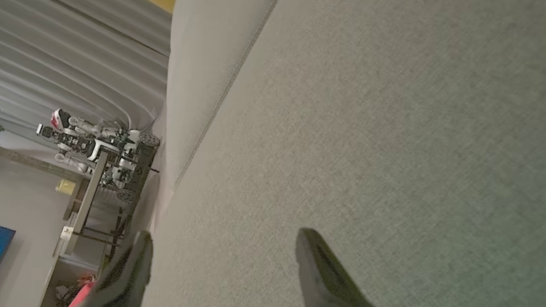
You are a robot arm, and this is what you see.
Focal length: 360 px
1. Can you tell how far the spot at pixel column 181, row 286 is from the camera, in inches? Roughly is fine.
approximately 13 in
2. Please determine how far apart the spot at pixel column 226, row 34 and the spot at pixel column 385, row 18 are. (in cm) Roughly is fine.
approximately 53 cm
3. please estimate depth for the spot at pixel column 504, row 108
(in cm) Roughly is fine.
approximately 16 cm
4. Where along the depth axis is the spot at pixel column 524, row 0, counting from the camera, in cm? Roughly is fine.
approximately 17 cm
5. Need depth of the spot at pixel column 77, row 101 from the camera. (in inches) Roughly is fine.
approximately 151 in
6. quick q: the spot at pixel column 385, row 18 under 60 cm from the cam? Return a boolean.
true
